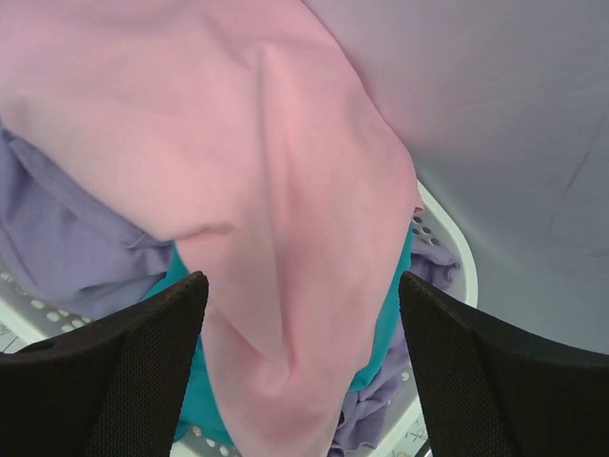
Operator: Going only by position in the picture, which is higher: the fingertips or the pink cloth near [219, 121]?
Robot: The pink cloth near [219, 121].
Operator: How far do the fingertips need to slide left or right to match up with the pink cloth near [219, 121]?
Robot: 0.038 meters to the left.
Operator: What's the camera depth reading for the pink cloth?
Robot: About 0.172 meters.
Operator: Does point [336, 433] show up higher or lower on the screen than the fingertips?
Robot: Lower.
